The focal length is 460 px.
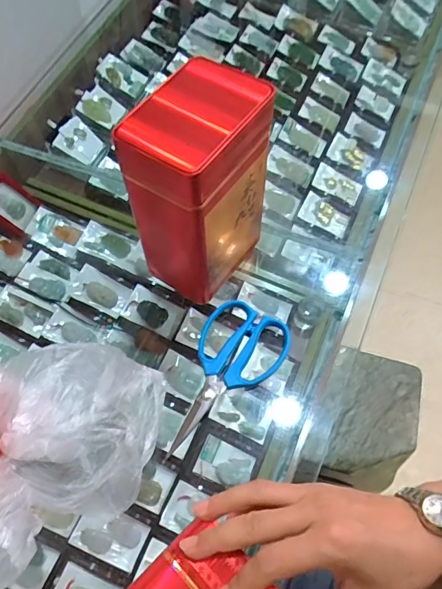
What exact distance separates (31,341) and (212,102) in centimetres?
39.9

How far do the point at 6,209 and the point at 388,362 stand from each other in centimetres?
88.0

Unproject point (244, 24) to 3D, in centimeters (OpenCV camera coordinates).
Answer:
(4.2, -50.2, 90.2)

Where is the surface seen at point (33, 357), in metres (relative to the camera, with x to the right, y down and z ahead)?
(-0.204, 0.068, 0.483)

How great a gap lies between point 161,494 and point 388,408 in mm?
663

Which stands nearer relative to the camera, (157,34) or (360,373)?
(157,34)

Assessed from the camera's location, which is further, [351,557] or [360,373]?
[360,373]

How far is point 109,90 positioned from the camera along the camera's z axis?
814 millimetres

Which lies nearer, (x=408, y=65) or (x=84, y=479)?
(x=84, y=479)

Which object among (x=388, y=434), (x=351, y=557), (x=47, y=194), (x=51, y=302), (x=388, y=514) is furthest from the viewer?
(x=388, y=434)

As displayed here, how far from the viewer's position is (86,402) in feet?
1.534

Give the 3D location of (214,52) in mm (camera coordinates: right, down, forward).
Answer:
(-15, -445, 884)

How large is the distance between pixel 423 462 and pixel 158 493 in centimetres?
102.3

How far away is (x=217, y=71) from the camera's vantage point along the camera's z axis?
17.04 inches

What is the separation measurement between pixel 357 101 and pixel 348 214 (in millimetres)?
250

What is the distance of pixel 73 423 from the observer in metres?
0.454

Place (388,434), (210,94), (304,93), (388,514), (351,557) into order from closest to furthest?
1. (351,557)
2. (388,514)
3. (210,94)
4. (304,93)
5. (388,434)

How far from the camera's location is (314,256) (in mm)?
682

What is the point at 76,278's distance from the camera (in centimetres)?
65.5

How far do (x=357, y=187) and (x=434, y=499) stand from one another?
23.64 inches

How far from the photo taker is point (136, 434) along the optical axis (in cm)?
45.5

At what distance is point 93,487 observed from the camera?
0.424m

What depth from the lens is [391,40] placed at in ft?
3.127
